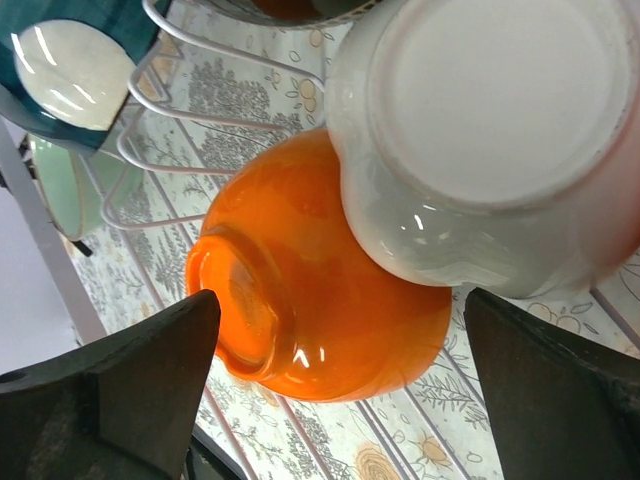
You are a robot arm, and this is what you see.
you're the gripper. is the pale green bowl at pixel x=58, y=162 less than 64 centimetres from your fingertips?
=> yes
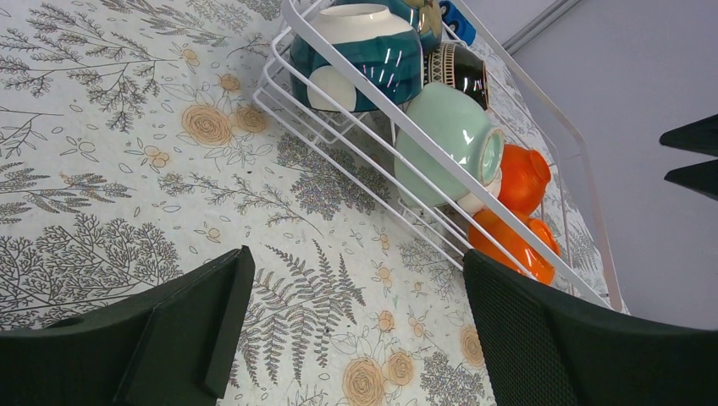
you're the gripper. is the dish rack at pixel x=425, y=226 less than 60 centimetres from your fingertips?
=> yes
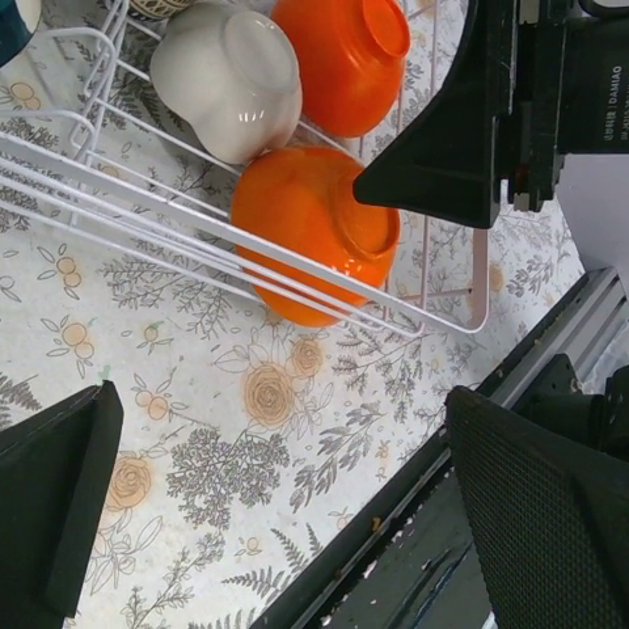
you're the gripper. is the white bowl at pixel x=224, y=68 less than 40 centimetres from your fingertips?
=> yes
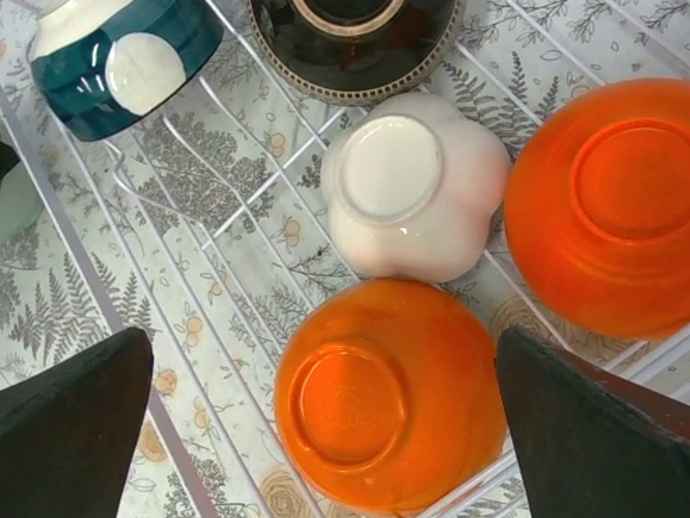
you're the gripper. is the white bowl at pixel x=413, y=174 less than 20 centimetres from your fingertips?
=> yes
